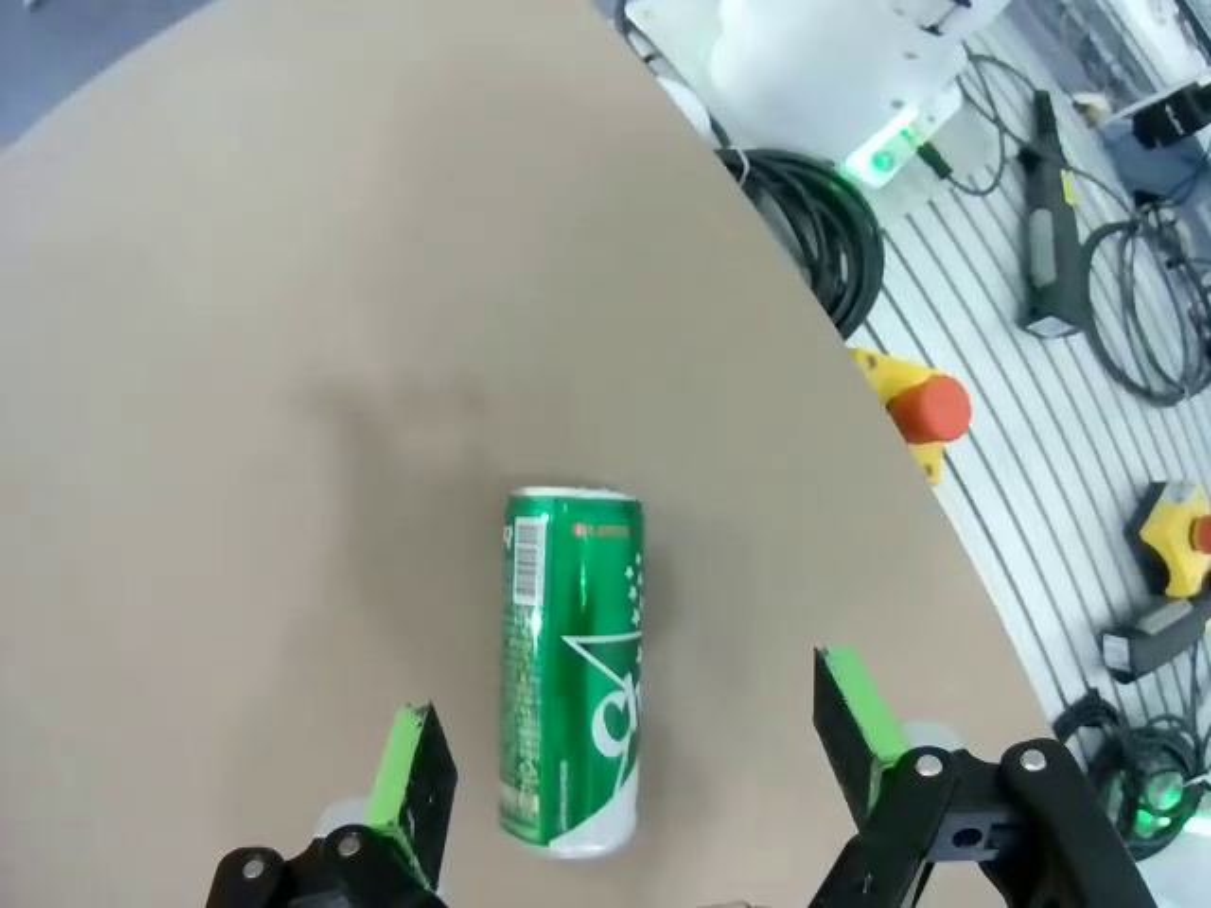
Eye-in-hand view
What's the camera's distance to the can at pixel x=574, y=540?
Maybe 23.0 cm.
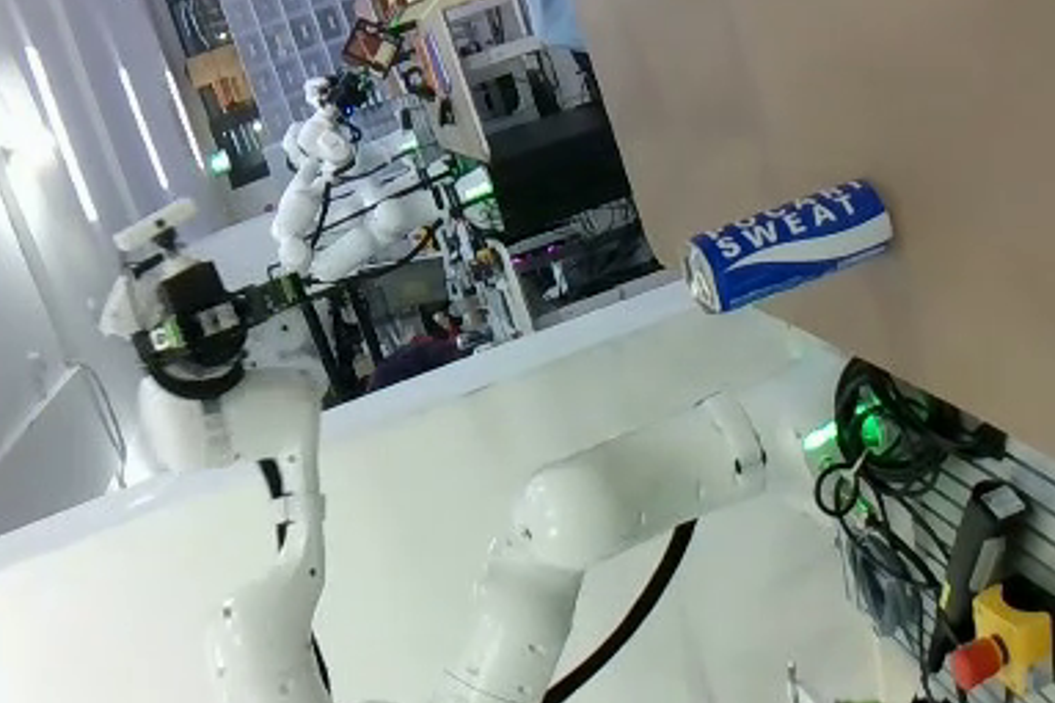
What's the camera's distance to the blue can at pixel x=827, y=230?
Maybe 59.5 cm.
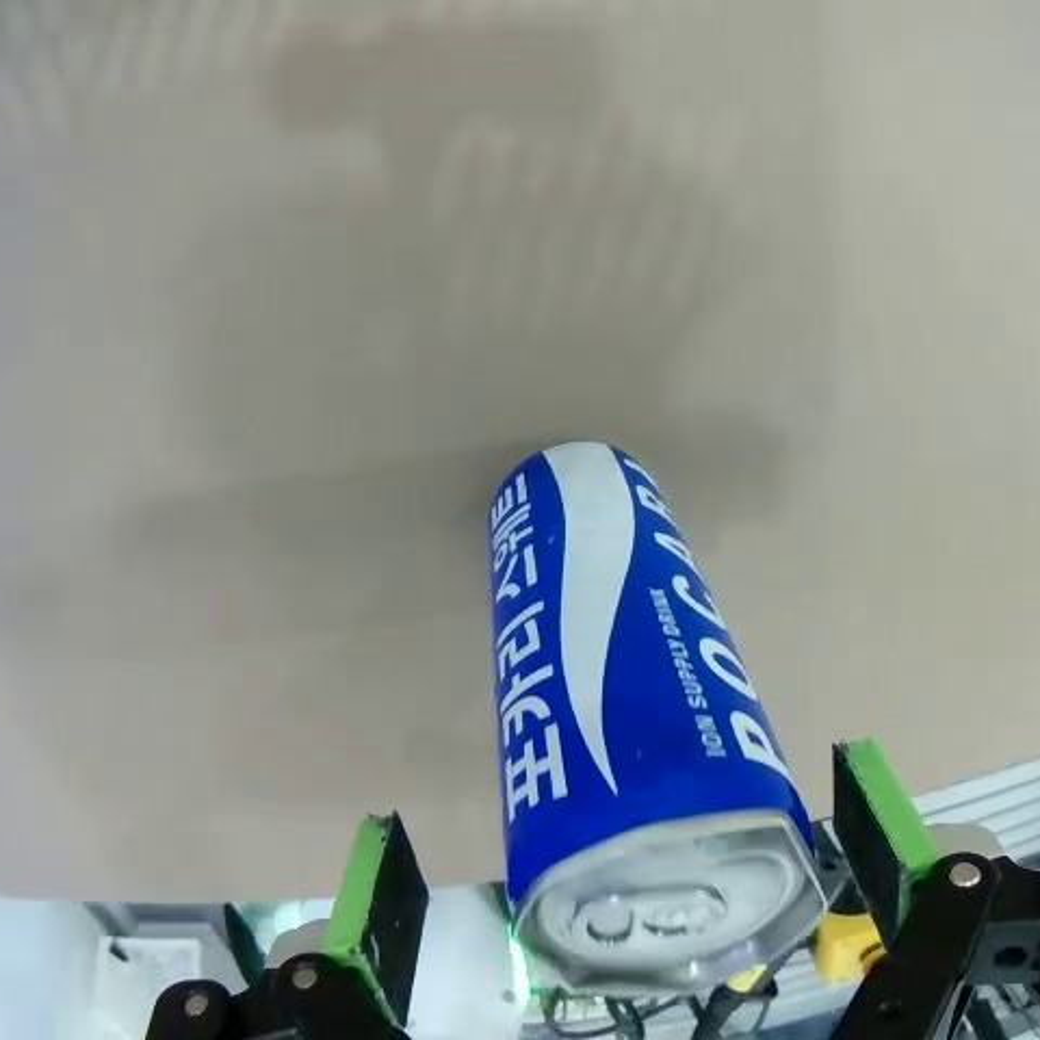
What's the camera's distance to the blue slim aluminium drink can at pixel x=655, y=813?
Maybe 10.7 cm.
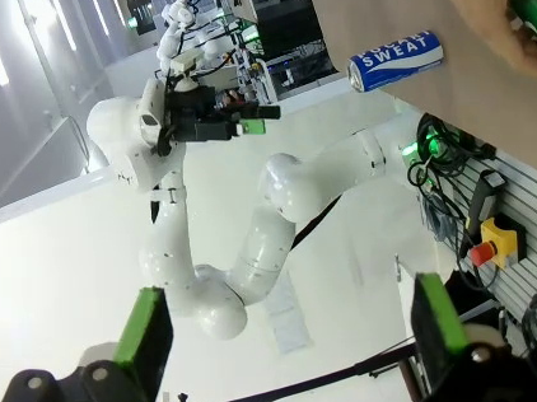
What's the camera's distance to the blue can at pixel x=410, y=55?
Maybe 59.5 cm.
